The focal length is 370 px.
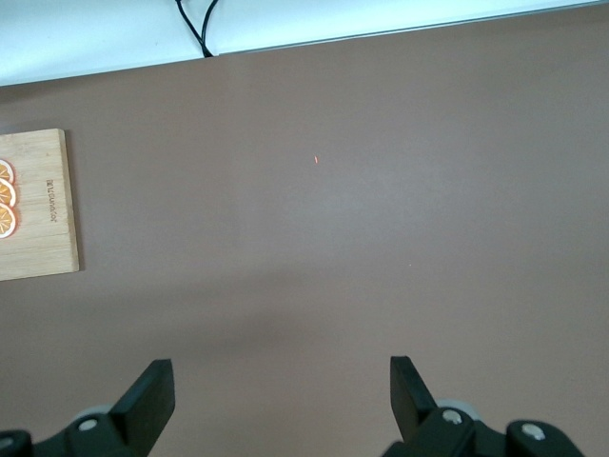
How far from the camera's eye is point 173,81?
1.989 feet

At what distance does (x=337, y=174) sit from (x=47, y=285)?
51.6 centimetres

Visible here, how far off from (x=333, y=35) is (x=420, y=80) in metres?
0.16

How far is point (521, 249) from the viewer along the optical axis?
1.938ft

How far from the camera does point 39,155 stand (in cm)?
59.5

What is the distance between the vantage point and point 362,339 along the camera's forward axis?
59.6 centimetres

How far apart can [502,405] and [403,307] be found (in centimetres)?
22.5

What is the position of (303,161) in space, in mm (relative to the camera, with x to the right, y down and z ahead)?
(-6, -112, 600)

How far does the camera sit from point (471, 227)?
593 mm

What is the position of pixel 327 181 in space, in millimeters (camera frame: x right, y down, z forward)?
(34, -79, 599)

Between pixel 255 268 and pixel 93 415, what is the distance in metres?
0.49

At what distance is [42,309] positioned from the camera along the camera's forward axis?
0.61m

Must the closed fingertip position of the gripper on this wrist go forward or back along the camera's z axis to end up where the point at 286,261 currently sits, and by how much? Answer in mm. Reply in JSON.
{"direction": "forward", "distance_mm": 436}

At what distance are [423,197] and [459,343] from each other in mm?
242

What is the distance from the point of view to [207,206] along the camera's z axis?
0.60 m

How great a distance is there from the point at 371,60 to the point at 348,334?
17.64 inches

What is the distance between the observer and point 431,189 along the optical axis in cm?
59.5

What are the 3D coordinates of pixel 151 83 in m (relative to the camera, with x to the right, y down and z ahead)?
(-0.257, -0.244, 0.607)

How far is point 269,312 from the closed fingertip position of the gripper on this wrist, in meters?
0.45

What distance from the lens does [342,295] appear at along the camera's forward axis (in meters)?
0.60

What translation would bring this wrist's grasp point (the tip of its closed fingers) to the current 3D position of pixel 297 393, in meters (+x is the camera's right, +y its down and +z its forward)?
(-0.005, 0.207, 0.434)

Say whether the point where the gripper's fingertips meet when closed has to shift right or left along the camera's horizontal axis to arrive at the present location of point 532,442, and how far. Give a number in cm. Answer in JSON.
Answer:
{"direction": "right", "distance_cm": 6.7}
